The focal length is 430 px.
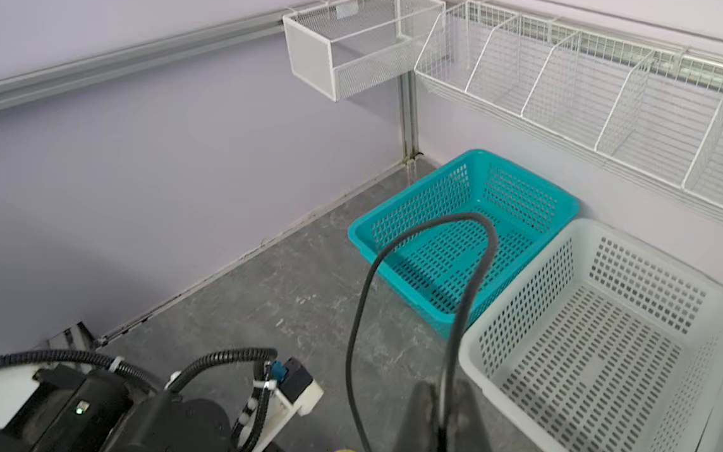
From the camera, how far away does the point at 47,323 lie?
2.591ft

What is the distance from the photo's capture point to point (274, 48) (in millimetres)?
771

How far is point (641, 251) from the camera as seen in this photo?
2.033 feet

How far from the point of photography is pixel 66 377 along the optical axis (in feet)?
1.395

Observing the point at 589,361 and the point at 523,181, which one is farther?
the point at 523,181

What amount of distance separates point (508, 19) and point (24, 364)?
67.5cm

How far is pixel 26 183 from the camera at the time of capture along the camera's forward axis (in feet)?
2.207

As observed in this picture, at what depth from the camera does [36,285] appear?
75.0cm

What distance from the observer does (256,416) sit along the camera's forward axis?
466 millimetres

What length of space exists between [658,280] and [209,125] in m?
0.777

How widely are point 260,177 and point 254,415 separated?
19.50 inches

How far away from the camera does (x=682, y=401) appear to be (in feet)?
1.697

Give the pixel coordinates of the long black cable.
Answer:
(349, 363)

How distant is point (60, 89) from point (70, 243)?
23.2 cm

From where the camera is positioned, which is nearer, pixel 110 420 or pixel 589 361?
pixel 110 420

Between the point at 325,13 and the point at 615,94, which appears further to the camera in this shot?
the point at 325,13

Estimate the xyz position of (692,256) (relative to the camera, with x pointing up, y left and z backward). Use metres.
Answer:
(-0.049, -0.535, -0.616)

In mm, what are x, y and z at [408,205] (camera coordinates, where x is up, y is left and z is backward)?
(40, -95, -806)
